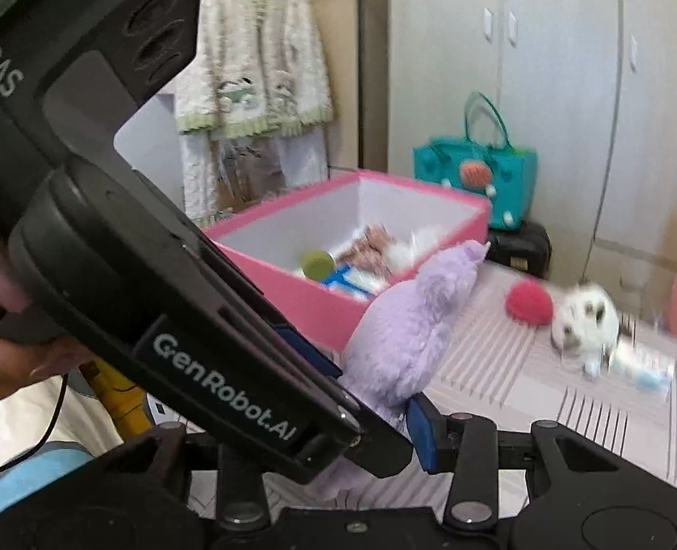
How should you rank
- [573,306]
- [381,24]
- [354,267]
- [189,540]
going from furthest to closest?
[381,24] > [354,267] > [573,306] > [189,540]

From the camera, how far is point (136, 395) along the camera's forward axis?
1180mm

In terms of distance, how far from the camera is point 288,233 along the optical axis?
0.489 m

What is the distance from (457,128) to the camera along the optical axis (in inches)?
42.25

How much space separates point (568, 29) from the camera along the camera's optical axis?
759 mm

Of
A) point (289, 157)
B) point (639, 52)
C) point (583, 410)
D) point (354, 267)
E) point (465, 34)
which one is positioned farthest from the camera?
point (289, 157)

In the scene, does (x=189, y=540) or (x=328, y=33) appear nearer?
(x=189, y=540)

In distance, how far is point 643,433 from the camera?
0.822 feet

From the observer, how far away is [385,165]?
1360 millimetres

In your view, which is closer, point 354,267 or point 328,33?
point 354,267

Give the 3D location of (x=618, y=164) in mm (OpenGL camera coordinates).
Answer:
(767, 332, -842)

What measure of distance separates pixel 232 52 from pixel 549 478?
127.7 centimetres

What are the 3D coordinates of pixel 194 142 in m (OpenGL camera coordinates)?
(-0.453, 0.426, -1.119)

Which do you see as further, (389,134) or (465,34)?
(389,134)

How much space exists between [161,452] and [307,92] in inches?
53.26

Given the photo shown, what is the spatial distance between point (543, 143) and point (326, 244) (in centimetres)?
78.7

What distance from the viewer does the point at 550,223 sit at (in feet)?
3.398

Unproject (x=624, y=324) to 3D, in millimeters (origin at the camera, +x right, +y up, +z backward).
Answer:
(358, -53, -388)

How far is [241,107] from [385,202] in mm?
818

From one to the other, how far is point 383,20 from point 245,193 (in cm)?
101.8

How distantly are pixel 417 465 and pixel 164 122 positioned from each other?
176.6 cm

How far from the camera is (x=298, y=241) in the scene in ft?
1.667

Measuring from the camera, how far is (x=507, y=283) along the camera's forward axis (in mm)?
485
